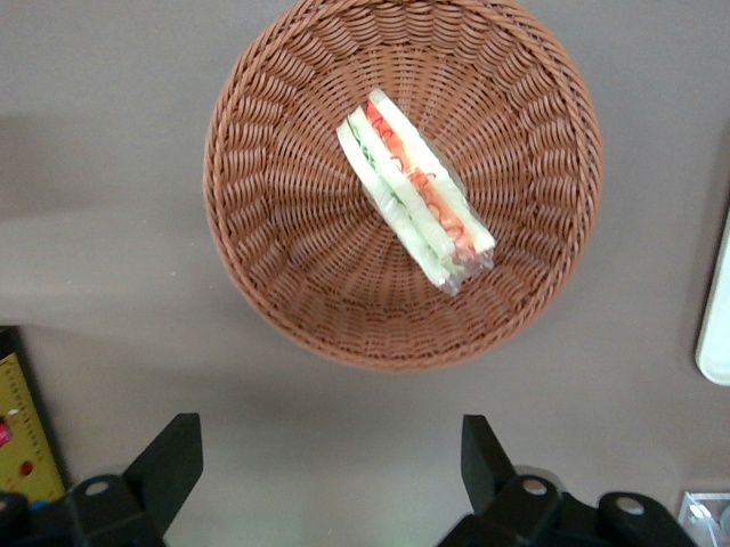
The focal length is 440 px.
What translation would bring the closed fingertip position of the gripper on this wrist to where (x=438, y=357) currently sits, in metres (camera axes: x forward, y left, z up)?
(0.212, -0.072, -0.014)

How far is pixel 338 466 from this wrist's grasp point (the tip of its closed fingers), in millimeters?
365

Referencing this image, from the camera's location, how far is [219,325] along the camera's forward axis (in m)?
0.433

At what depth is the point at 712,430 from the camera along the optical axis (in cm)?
45.9

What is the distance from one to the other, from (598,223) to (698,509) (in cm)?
36.4

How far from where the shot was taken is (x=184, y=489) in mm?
135

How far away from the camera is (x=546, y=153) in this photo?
33.9 centimetres

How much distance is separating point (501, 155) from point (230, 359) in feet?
1.044

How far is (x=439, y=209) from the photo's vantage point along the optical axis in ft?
0.903

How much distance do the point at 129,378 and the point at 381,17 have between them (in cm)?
41.4

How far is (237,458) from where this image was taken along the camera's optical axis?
493 millimetres

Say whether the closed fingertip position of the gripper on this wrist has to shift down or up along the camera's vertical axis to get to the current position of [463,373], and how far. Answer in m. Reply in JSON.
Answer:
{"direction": "down", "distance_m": 0.042}

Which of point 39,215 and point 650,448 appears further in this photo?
point 650,448

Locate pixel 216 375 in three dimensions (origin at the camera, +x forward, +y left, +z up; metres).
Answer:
(0.454, 0.156, -0.099)

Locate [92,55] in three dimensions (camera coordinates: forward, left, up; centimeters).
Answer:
(35.0, 21.9, 17.9)

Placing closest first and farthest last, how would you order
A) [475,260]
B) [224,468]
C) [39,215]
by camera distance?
1. [475,260]
2. [39,215]
3. [224,468]

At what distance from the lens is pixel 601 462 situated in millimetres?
479

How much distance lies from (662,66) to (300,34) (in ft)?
0.905

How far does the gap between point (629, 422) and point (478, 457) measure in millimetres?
425

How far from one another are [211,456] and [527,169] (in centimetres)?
44.0

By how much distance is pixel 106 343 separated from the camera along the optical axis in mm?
444

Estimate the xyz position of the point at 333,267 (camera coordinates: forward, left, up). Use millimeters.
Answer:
(395, 31, 11)

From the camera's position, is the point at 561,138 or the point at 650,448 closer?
the point at 561,138

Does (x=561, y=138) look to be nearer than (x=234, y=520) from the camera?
Yes

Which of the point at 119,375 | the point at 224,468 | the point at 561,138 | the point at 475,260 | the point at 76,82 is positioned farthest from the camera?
the point at 224,468

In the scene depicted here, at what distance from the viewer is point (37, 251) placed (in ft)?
1.348

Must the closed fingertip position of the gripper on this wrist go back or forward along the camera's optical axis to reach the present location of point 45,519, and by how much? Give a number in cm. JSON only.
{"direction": "back", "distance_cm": 6.3}
